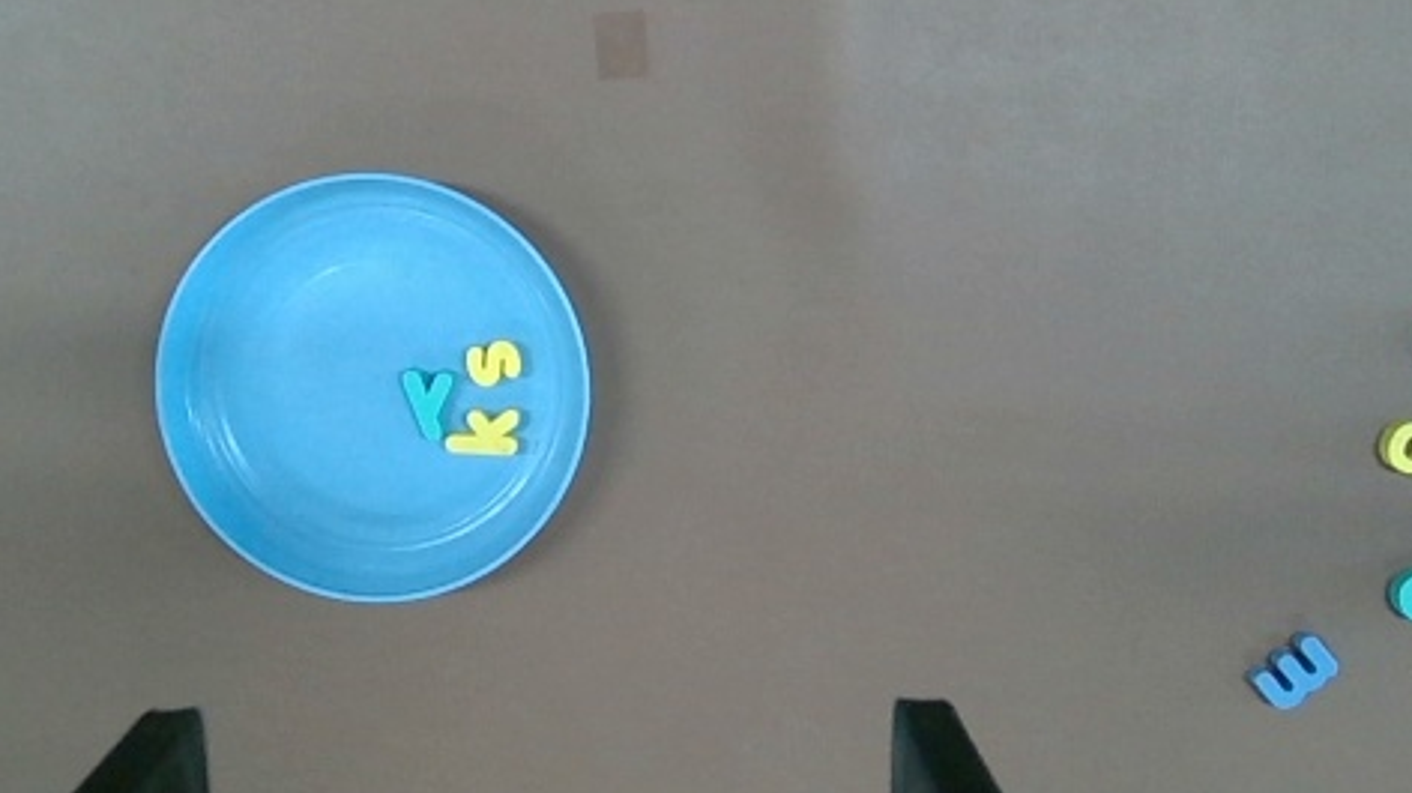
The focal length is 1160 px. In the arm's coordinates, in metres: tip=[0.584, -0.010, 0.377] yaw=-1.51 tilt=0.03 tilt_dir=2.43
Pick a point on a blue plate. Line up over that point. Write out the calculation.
Blue plate: pixel (261, 453)
Going straight down, the gripper lands at: (624, 331)
Gap right in the image ~ -0.173 m
Gap up in the image ~ -0.054 m
Image right, in the arm's axes = (cos(yaw), sin(yaw)) = (cos(-1.51), sin(-1.51)) = (0.061, -0.998)
Image up, in the arm's axes = (-sin(yaw), cos(yaw)) = (0.998, 0.061)
Move = gap right * image right + gap up * image up = -0.173 * (0.061, -0.998) + (-0.054) * (0.998, 0.061) = (-0.064, 0.169) m
Goal = tip + move = (0.584, -0.010) + (-0.064, 0.169) = (0.520, 0.159) m
Length of the move = sqrt((-0.064)**2 + 0.169**2) = 0.181 m
Lined up already (within 0.02 m)? 0.181 >= 0.02, so no
